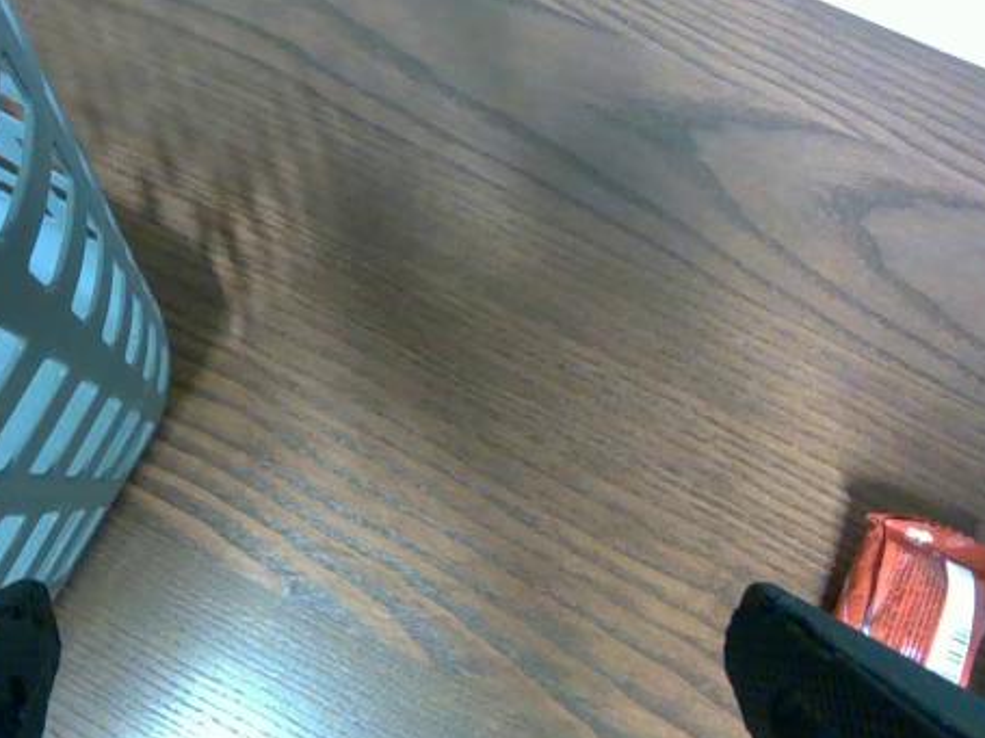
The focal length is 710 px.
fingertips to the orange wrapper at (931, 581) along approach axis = 12 cm.
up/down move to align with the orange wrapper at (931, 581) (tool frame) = Down 10 cm.
